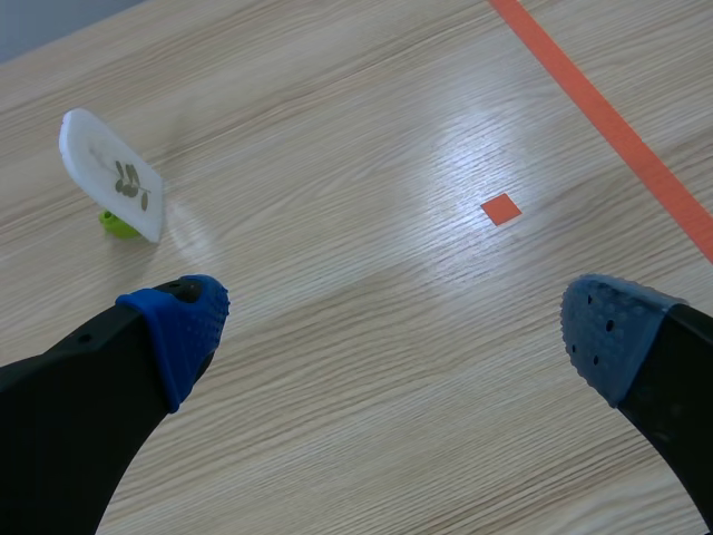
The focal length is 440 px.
Where in the image do you see a small orange-red tape square, and how far from the camera (in cm)?
=> (501, 208), 30.5 centimeters
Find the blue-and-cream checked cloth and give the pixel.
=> can't see any blue-and-cream checked cloth
